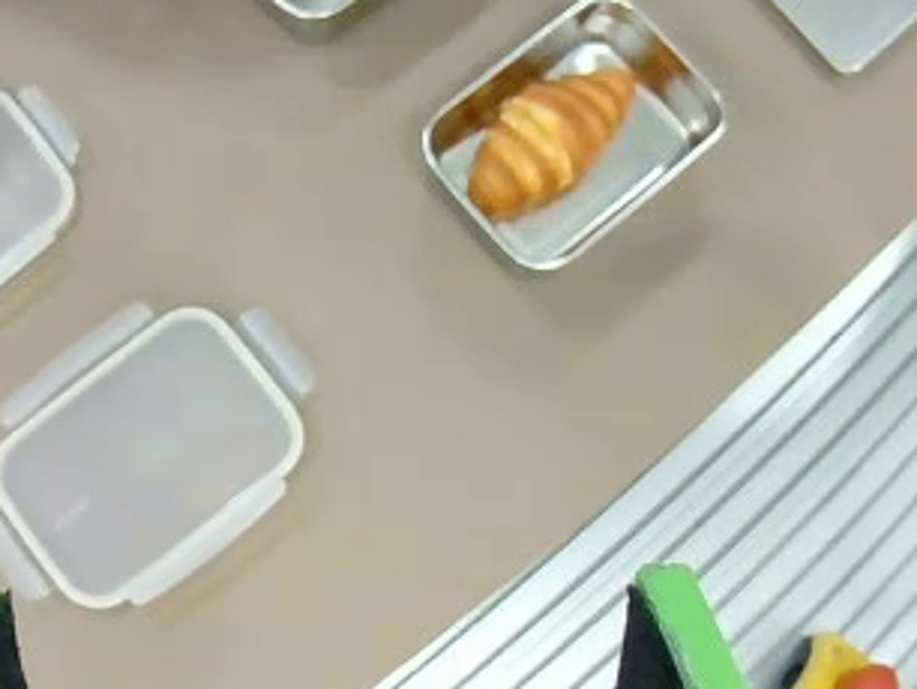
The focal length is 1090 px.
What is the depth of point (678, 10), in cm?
75.4
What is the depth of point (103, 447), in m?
0.688
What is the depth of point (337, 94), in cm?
74.2
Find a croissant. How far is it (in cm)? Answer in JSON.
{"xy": [552, 130], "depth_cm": 68.1}
